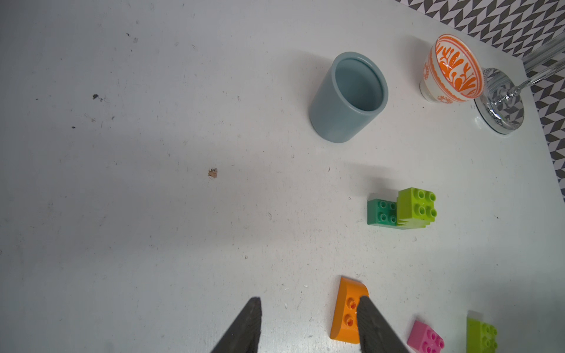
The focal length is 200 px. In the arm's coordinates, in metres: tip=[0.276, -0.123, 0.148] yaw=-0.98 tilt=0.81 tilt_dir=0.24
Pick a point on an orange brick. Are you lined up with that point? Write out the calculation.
Orange brick: at (346, 312)
Where the gripper would land if it went straight down: (257, 273)
Error right in the image: about 0.100 m
Error up in the image: about -0.042 m
Image right, in the arm's axes = (cos(yaw), sin(yaw)) = (cos(-0.98), sin(-0.98)) = (0.557, -0.830)
Image up, in the arm's axes = (-sin(yaw), cos(yaw)) = (0.830, 0.557)
Move = error right * image right + error up * image up = 0.100 * (0.557, -0.830) + (-0.042) * (0.830, 0.557) = (0.021, -0.106) m
Goal = tip + move = (0.276, -0.123) + (0.021, -0.106) = (0.297, -0.229) m
Distance to move = sqrt(0.021^2 + (-0.106)^2) = 0.108 m
Lined up (within 0.02 m)? 0.108 >= 0.02, so no
